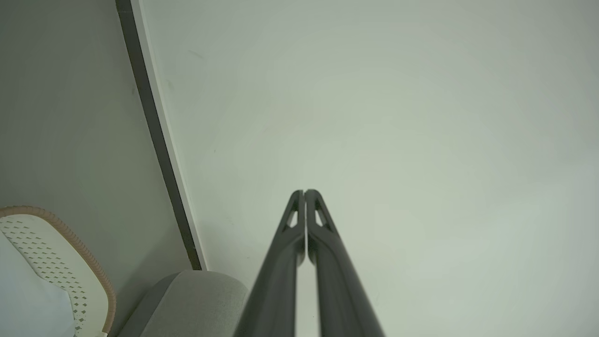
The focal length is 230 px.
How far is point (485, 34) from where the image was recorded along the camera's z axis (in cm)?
56.7

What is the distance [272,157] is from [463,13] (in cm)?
63.7

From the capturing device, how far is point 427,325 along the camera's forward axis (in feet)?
3.704

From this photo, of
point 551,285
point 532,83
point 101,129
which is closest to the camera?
point 101,129

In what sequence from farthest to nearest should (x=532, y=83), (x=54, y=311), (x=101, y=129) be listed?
1. (x=532, y=83)
2. (x=101, y=129)
3. (x=54, y=311)

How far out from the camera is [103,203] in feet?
1.794

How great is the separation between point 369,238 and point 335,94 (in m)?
0.554

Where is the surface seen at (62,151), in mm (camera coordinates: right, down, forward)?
(-488, -56, 442)

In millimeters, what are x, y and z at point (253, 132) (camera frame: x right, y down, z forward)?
(-145, -144, 704)

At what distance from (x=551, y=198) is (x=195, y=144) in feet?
4.083

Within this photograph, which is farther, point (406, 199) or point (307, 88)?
point (406, 199)

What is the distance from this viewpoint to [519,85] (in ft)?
2.027

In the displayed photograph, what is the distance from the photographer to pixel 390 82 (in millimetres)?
631

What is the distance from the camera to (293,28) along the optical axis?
0.577m

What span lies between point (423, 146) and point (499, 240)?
0.545 m

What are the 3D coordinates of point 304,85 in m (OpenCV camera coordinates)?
(0.011, -0.261, 0.639)

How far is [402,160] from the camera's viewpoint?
2.424 ft

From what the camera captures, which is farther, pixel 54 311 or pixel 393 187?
pixel 393 187

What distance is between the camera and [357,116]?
2.220 feet

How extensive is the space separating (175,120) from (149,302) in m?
0.544

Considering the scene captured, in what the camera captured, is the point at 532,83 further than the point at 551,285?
No

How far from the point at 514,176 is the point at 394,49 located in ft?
1.953

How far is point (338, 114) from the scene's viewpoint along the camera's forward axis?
0.676 meters
